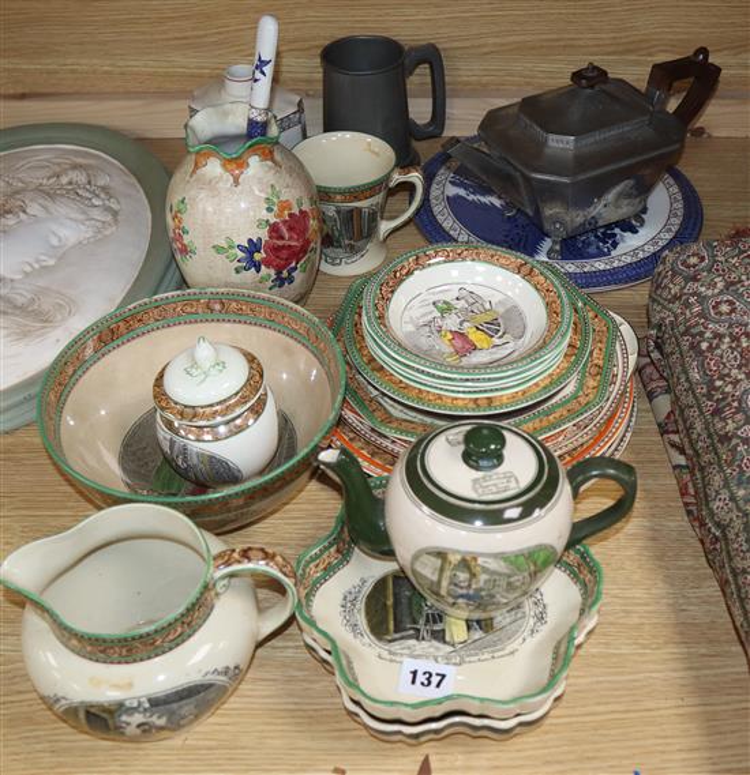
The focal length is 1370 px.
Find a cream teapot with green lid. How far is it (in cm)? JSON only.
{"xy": [476, 514], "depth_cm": 87.4}
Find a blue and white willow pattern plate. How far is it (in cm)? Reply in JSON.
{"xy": [578, 252], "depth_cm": 128.6}
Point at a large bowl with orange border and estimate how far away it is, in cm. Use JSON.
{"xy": [124, 409], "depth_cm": 110.3}
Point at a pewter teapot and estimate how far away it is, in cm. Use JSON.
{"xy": [587, 143], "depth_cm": 122.3}
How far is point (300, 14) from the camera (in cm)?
141.6
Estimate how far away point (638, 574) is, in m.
1.048
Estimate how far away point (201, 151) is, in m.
1.088
